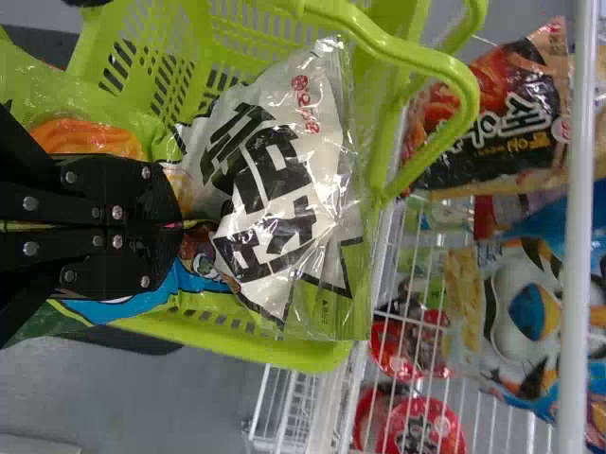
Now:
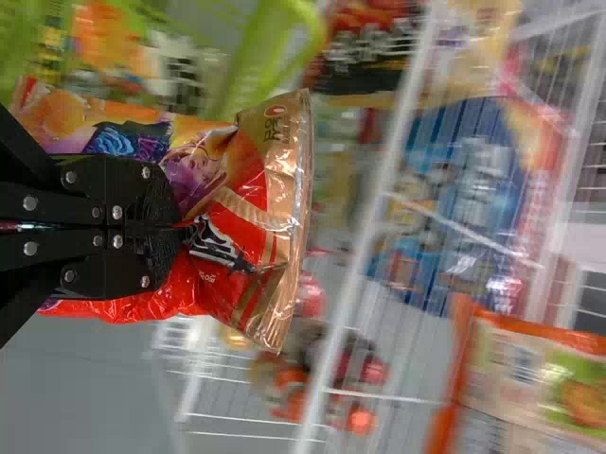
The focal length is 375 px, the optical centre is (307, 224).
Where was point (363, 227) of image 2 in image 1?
[567, 394]
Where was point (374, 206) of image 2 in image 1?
[578, 359]
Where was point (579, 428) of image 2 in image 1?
out of view
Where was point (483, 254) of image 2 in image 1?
out of view
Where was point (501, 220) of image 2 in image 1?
out of view
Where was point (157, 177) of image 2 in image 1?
on the gripper
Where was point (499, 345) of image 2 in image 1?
out of view
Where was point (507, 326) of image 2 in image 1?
out of view
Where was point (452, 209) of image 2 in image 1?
out of view
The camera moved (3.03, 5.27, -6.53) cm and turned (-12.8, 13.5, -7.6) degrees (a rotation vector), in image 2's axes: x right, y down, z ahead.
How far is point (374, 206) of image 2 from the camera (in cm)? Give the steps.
In image 1: (578, 359)
Lens distortion: small
Corrected for the turn = (578, 359) rotated by (12.8, -13.5, 7.6) degrees = (440, 283)
Parallax in y = 283 − 206 = 77 px
Pixels from centre = 283 − 224 = 59 px
Depth = (focal length × move down − pixels from centre × move ahead) / parallax = (375 × 5.27 − 59 × (-6.53)) / 77 = (1976.25 − (-385.27)) / 77 = 2361.52 / 77 = 30.7 cm
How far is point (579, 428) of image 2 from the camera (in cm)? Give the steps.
In image 1: out of view, so can't triangulate
Estimated depth ≈ 28.0 cm
